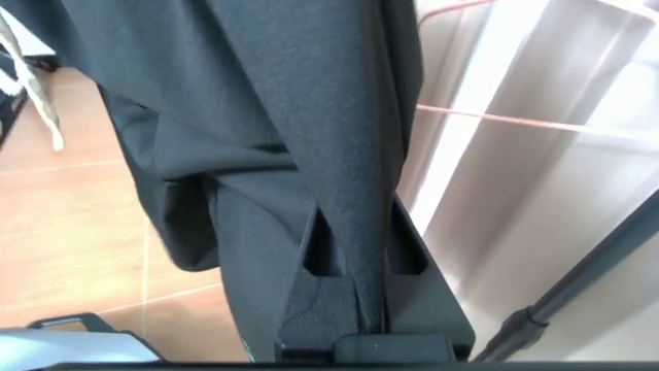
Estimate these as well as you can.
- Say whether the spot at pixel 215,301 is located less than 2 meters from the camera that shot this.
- Yes
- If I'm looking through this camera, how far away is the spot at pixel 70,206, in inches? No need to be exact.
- 51 inches
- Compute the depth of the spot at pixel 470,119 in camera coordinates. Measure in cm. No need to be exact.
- 67 centimeters
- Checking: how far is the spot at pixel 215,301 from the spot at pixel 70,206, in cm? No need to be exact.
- 72 centimeters
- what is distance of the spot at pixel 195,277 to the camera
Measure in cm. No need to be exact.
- 117 centimeters
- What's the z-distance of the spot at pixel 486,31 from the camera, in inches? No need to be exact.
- 24 inches
